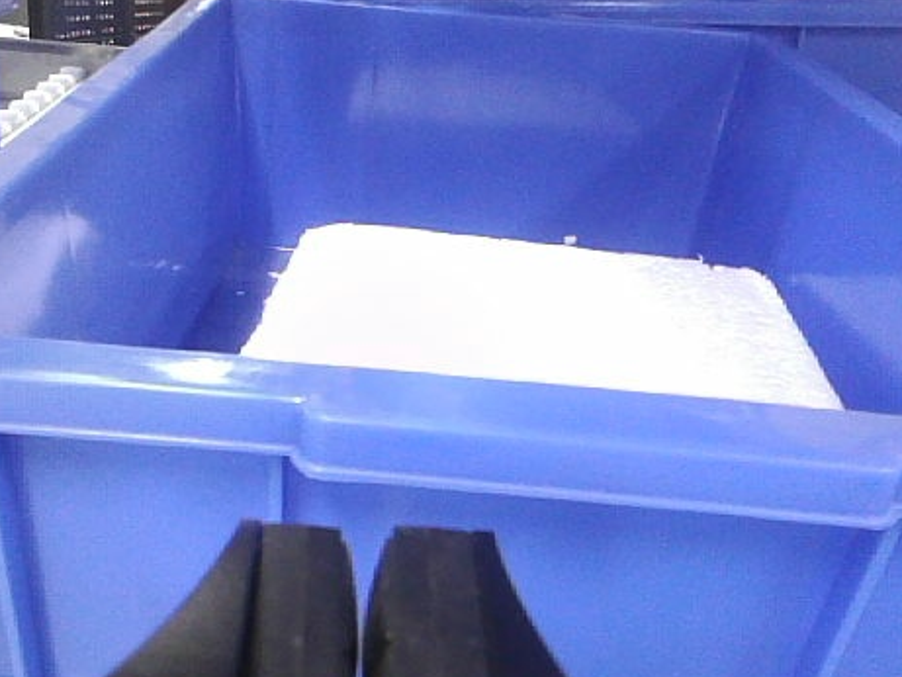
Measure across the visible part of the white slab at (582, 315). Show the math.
True size ≈ 24.0 cm
Edge pixels: (274, 288), (802, 335)
Apparent size = √((802 - 274)² + (335 - 288)²) = 530 px
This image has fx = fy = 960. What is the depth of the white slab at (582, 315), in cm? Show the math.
Depth = focal length · true size / apparent size = 960 · 24.0 / 530 = 43.5 cm
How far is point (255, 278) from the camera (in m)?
0.619
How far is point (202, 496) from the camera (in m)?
0.215
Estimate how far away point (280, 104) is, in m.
0.619
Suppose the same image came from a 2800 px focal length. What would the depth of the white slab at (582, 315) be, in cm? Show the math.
Depth = focal length · true size / apparent size = 2800 · 24.0 / 530 = 126.8 cm
